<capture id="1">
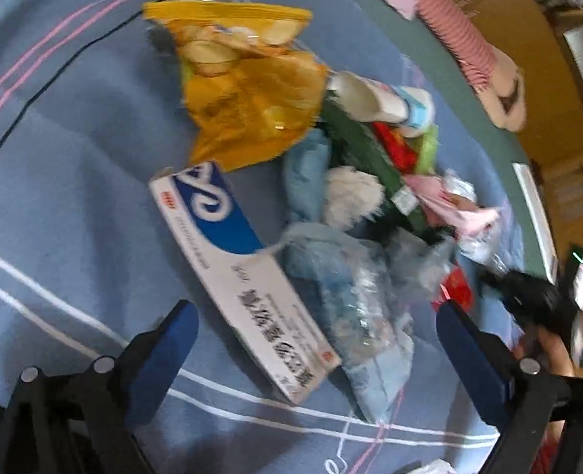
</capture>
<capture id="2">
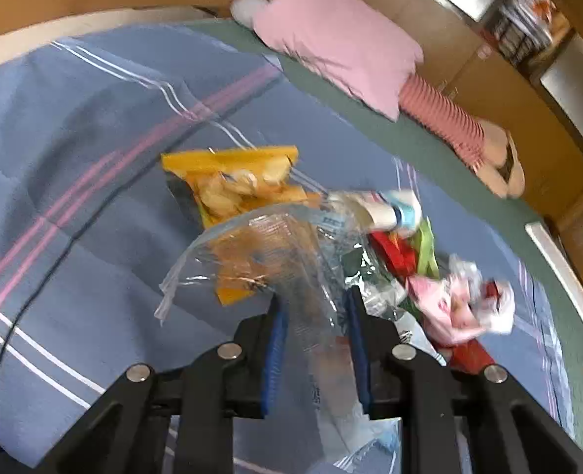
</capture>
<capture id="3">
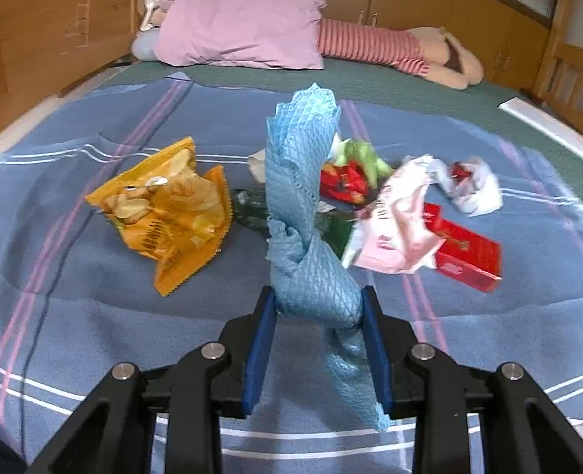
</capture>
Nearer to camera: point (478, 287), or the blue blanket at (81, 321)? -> The blue blanket at (81, 321)
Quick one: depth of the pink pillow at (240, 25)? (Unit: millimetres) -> 687 millimetres
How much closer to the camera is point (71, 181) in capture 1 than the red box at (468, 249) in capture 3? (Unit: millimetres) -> 130 millimetres
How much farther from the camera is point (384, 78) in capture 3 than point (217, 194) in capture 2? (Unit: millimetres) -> 560 millimetres
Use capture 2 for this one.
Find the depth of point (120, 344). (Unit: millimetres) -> 153 millimetres
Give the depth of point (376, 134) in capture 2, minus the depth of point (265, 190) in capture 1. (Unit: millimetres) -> 421 millimetres
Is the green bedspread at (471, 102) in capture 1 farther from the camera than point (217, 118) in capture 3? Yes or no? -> Yes
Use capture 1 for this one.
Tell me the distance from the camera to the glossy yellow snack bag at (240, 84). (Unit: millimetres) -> 162 millimetres
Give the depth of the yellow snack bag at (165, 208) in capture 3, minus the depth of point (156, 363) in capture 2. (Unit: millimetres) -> 75 millimetres
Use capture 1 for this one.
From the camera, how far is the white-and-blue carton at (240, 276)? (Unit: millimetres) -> 145 millimetres
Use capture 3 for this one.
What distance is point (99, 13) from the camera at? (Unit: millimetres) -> 538 millimetres
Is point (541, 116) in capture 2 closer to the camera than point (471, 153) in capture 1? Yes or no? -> No
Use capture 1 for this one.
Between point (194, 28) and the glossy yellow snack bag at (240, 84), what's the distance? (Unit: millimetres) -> 45 millimetres
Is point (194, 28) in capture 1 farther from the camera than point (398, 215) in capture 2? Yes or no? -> No
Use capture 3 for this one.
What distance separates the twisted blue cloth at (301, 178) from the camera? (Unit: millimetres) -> 121 millimetres
